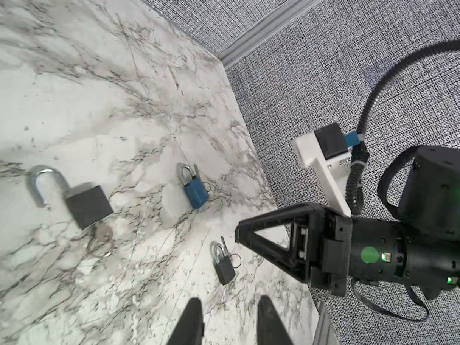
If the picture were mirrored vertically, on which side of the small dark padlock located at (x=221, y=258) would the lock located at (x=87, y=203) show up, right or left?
Left
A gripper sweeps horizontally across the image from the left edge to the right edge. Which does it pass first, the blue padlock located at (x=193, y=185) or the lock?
The lock
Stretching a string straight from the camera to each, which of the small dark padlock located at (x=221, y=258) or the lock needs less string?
The lock
